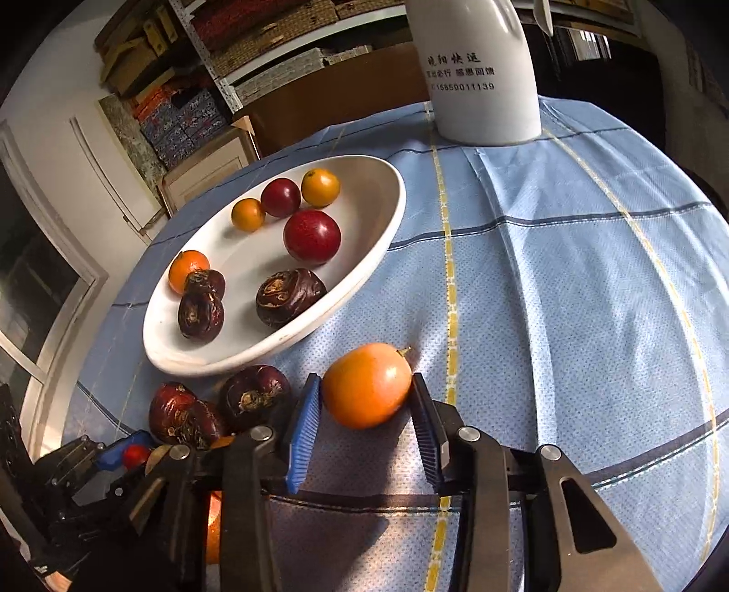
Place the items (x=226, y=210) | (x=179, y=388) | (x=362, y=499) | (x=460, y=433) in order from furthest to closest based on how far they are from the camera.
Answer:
(x=226, y=210) → (x=179, y=388) → (x=362, y=499) → (x=460, y=433)

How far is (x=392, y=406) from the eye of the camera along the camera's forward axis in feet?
0.341

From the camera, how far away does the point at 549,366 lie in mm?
109

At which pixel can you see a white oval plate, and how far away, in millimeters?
(274, 341), 125 millimeters

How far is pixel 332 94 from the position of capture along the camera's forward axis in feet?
2.707

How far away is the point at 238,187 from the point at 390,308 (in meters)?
0.446

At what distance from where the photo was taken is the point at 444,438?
7.3 cm

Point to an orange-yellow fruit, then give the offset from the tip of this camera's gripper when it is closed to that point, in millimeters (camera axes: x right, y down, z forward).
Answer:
[367,386], offset (-1, -8, -26)

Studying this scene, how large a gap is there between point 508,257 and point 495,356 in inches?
2.62

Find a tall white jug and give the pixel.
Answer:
[483, 68]

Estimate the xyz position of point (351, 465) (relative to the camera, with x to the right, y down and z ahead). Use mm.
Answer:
(-7, 71, 115)

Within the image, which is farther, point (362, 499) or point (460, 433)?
point (362, 499)

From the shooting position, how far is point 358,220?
218mm

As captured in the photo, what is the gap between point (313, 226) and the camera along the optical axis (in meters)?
0.173

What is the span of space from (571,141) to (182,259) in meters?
0.436

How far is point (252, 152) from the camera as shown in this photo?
964 millimetres

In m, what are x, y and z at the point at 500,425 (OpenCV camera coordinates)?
(0.057, 0.049, 0.104)

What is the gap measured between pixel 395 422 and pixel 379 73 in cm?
110.8

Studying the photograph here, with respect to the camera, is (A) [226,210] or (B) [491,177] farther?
(A) [226,210]

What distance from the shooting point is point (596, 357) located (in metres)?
0.101
